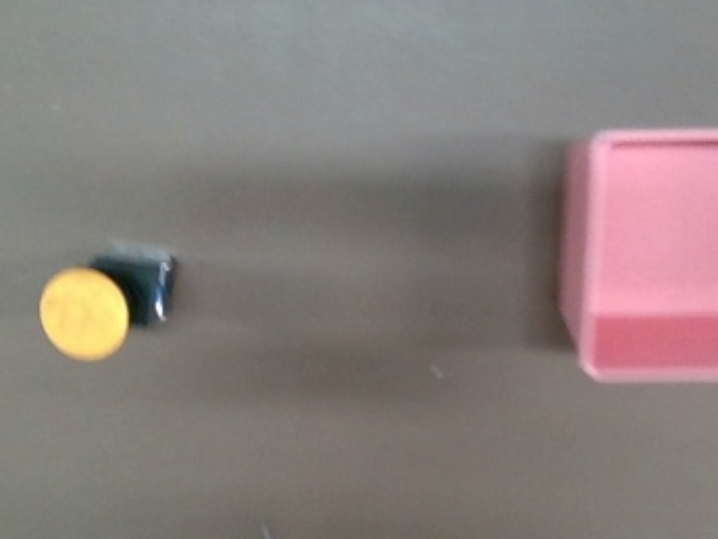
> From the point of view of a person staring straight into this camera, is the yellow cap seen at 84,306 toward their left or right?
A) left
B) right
B
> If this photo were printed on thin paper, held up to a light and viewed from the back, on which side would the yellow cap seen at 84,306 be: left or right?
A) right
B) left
A
